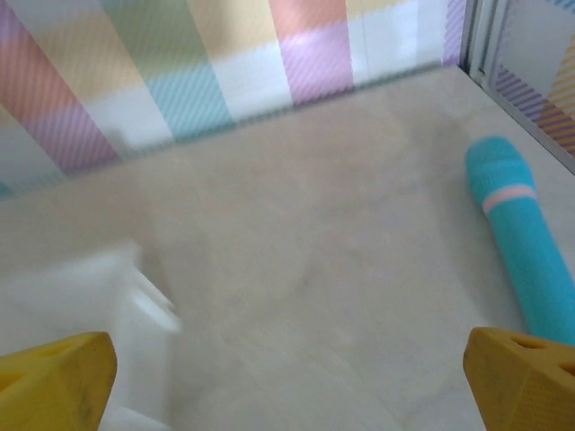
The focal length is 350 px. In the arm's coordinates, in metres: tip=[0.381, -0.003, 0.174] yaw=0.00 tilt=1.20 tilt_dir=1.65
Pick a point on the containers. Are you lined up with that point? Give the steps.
Containers: at (100, 306)
Where the gripper would land if it went straight down: below the picture
Gap right in the picture ≈ -0.189 m
Gap up in the picture ≈ 0.105 m
Picture right, in the arm's axes = (cos(yaw), sin(yaw)) = (cos(0.00), sin(0.00)) = (1.000, 0.000)
Picture up, in the arm's axes = (-sin(yaw), cos(yaw)) = (0.000, 1.000)
Move = gap right * picture right + gap up * picture up = -0.189 * (1.000, 0.000) + 0.105 * (0.000, 1.000) = (-0.189, 0.105) m
New position = tip + move = (0.381, -0.003) + (-0.189, 0.105) = (0.192, 0.102) m
Distance to move = sqrt((-0.189)^2 + 0.105^2) = 0.216 m
Lined up (within 0.02 m)? 0.216 >= 0.02, so no
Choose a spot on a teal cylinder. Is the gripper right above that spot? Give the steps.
Teal cylinder: at (526, 243)
Where the gripper would land if it went straight down: below the picture
Gap right in the picture ≈ 0.144 m
Gap up in the picture ≈ 0.115 m
Picture right, in the arm's axes = (cos(yaw), sin(yaw)) = (cos(0.00), sin(0.00)) = (1.000, 0.000)
Picture up, in the arm's axes = (-sin(yaw), cos(yaw)) = (0.000, 1.000)
Move = gap right * picture right + gap up * picture up = 0.144 * (1.000, 0.000) + 0.115 * (0.000, 1.000) = (0.144, 0.115) m
New position = tip + move = (0.381, -0.003) + (0.144, 0.115) = (0.525, 0.112) m
Distance to move = sqrt(0.144^2 + 0.115^2) = 0.184 m
Lined up (within 0.02 m)? 0.184 >= 0.02, so no
